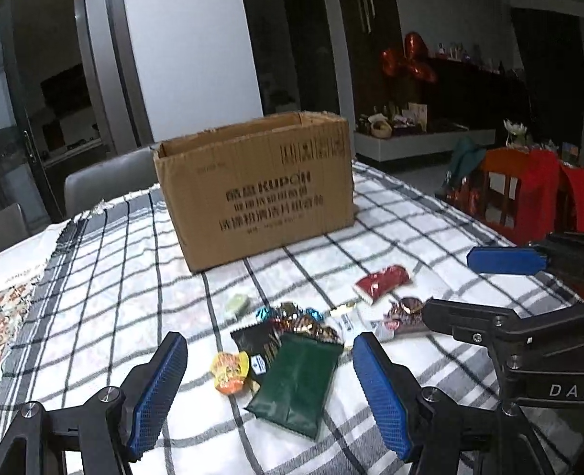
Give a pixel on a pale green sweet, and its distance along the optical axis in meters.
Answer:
[237,303], 0.291 meters

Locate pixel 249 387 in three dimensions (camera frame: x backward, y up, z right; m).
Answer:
(-0.213, -0.120, -0.033)

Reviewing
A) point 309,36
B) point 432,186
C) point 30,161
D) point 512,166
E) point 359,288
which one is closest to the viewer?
point 359,288

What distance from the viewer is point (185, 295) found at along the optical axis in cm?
32.3

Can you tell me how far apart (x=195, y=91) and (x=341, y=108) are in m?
1.81

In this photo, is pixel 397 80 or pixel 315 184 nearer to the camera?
pixel 315 184

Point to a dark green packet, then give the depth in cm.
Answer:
[297, 382], 19.5 cm

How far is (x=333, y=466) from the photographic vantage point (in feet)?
0.49

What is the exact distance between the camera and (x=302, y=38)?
9.281 feet

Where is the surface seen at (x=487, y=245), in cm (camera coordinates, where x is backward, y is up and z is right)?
(-34.0, -0.5, 27.0)

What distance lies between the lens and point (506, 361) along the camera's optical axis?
0.08 meters

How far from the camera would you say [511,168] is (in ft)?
1.68

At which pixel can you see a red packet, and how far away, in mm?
[383, 282], 285 mm

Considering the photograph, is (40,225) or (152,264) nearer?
(152,264)

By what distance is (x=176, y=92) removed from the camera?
1.26 m

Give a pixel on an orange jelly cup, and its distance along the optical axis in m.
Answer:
[230,370], 0.210 m

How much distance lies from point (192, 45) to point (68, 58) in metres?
2.54

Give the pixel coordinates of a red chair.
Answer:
(532, 193)

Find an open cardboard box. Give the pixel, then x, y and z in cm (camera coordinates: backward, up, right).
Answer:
[254,184], at (-32.8, 6.1, -4.2)

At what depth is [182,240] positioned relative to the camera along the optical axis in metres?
0.33

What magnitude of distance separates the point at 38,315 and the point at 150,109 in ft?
4.11

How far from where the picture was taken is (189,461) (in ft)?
0.51
